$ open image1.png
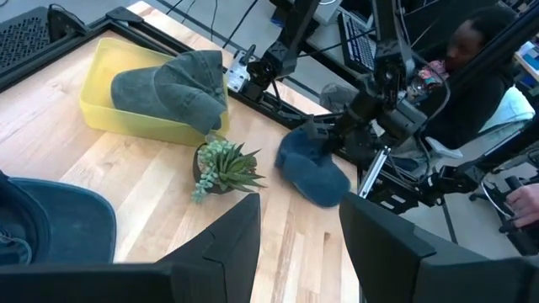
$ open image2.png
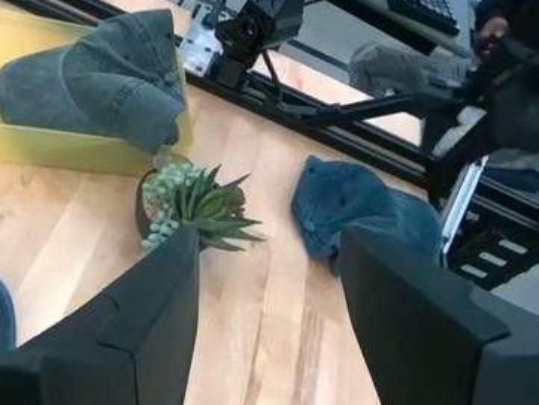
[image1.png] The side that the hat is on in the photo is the left.
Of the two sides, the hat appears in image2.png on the left.
